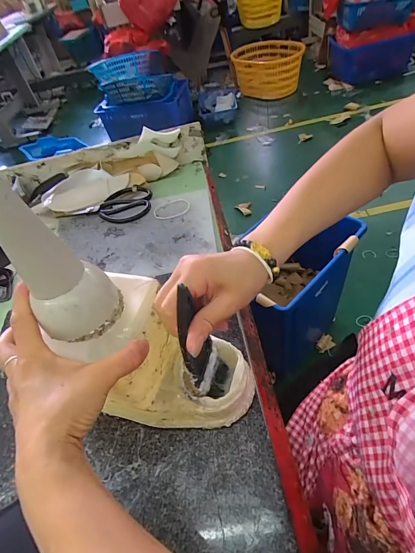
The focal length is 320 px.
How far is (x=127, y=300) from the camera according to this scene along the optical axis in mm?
302

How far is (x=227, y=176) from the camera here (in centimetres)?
200.6

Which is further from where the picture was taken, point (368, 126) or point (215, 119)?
point (215, 119)

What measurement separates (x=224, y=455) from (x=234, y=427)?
27 millimetres

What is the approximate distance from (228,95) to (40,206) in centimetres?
237.6

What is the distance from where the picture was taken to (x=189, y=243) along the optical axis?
0.52 m

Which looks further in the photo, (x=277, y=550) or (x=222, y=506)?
(x=222, y=506)

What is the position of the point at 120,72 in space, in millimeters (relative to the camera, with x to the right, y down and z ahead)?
(-582, -1363, 2157)

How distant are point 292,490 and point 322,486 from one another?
0.173ft

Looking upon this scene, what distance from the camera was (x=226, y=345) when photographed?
0.33 meters

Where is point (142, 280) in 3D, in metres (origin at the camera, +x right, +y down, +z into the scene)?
(-0.063, 0.004, 0.313)

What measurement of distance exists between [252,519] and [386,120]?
0.39 meters

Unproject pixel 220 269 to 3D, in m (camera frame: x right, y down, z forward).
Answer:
(0.011, -0.006, 0.282)

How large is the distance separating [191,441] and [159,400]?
5.3cm

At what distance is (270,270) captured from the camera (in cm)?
30.7

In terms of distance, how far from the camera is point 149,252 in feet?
1.72

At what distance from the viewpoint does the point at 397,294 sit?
23.1 centimetres

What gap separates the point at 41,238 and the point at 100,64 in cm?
271.5

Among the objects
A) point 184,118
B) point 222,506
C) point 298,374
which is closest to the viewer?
point 222,506

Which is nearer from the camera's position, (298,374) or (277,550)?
(277,550)

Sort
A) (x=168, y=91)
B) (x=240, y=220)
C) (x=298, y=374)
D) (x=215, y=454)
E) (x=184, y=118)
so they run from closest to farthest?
1. (x=215, y=454)
2. (x=298, y=374)
3. (x=240, y=220)
4. (x=168, y=91)
5. (x=184, y=118)

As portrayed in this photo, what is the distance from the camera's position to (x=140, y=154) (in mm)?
701

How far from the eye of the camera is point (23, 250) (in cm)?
23.7
